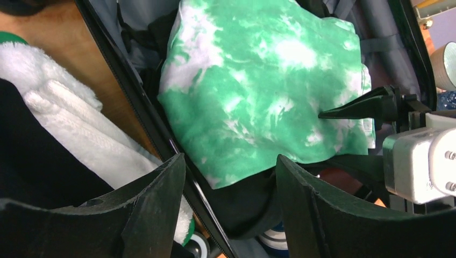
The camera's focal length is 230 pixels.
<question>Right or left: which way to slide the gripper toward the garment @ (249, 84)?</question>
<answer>Right</answer>
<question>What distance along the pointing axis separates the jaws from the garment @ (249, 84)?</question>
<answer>Approx. 10.8 cm</answer>
